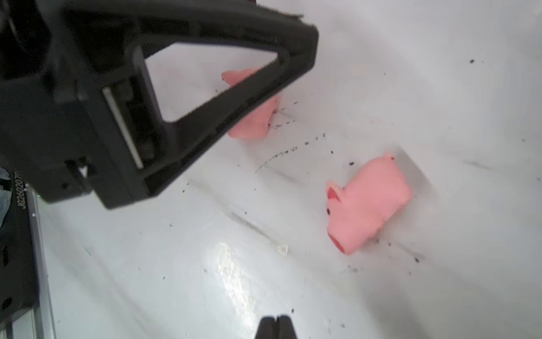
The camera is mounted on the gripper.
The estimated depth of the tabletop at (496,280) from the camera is 13.1 cm.
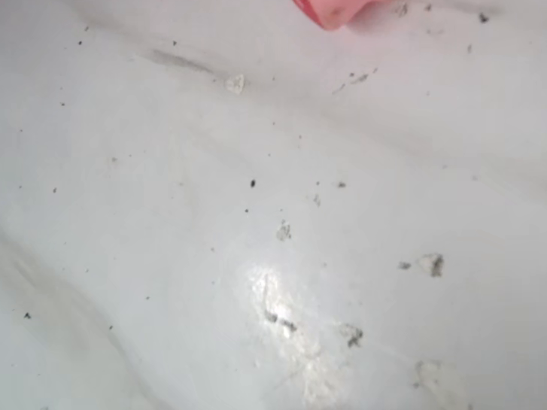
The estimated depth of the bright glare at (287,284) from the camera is 12.8 cm.
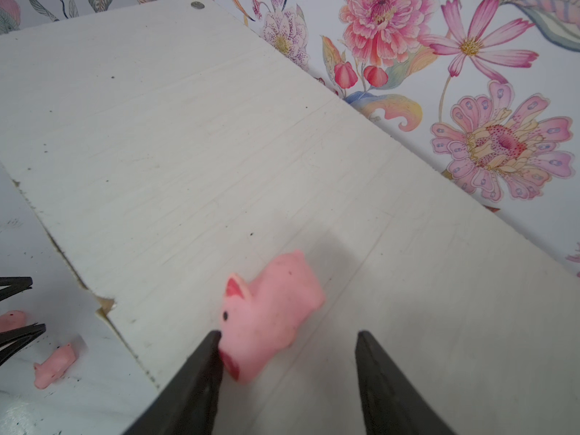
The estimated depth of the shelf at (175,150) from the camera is 14.2 cm.
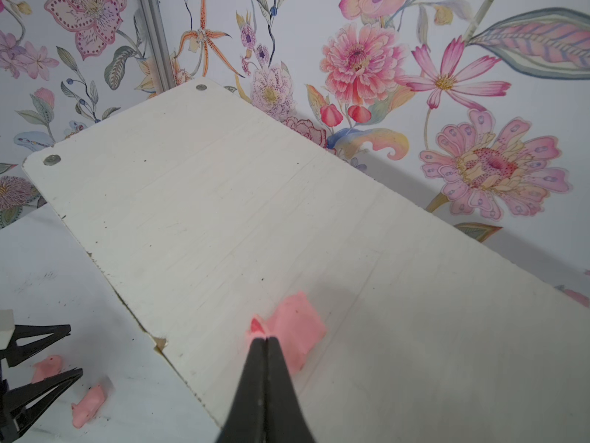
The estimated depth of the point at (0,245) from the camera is 45.1 cm.
